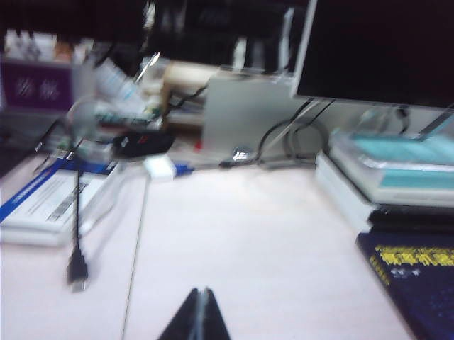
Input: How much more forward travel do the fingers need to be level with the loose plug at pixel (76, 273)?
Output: Approximately 183 millimetres.
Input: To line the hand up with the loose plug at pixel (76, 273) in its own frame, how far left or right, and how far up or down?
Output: Aligning the claw with the loose plug at pixel (76, 273) in the end effector's frame takes 159 millimetres to the left and 183 millimetres down.
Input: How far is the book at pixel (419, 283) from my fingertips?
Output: Something like 378 millimetres.
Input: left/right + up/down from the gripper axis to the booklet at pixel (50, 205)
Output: The alignment correction needed for the booklet at pixel (50, 205) in the gripper frame is 235 millimetres to the left and 169 millimetres down.
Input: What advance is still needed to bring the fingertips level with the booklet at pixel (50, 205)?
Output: That'd be 286 millimetres.
